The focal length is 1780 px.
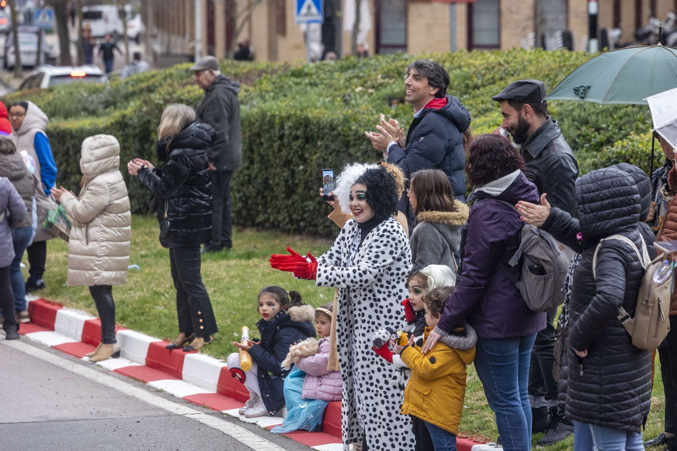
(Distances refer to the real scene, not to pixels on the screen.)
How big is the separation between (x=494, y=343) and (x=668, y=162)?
195cm

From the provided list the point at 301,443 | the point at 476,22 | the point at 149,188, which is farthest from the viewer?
the point at 476,22

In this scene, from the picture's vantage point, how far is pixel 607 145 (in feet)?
56.6

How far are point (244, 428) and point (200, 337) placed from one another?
111 inches

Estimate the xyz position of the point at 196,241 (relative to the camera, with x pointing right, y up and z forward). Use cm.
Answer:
(-113, -13, 1407)

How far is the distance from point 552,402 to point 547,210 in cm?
294

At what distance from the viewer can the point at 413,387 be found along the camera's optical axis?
906cm

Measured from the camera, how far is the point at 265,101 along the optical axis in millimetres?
26570

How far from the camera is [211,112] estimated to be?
20.3m

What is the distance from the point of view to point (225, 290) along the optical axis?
57.9ft

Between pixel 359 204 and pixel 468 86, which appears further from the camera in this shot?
pixel 468 86

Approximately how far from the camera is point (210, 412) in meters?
12.7

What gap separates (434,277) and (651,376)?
176cm

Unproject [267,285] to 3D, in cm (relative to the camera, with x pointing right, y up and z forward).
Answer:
(-71, -60, 1777)

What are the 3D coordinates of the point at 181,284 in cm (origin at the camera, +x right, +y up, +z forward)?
(-127, -48, 1438)

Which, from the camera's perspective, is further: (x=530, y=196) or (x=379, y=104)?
(x=379, y=104)

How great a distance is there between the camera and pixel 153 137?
87.8ft

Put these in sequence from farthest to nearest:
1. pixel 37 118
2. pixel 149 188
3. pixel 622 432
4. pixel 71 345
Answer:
pixel 37 118 > pixel 71 345 > pixel 149 188 > pixel 622 432

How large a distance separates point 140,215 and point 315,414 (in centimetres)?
1676

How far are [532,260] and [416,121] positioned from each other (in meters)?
3.74

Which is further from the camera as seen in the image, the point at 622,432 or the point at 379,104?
the point at 379,104

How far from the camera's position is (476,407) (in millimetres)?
11173

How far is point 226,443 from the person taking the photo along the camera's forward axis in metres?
11.1
